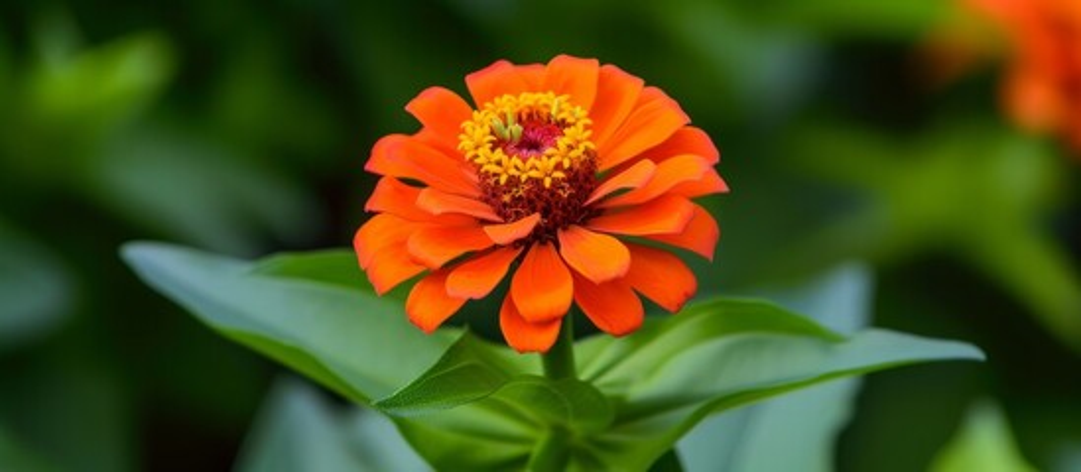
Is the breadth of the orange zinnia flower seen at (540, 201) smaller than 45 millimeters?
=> no
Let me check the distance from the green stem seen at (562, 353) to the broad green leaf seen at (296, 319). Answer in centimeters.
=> about 5.9 centimeters
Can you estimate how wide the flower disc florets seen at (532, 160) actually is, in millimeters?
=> about 21 millimeters
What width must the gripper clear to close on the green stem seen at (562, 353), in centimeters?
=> about 0.4 centimeters
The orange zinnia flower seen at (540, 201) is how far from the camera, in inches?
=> about 16.6 inches
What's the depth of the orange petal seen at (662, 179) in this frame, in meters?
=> about 0.405 meters
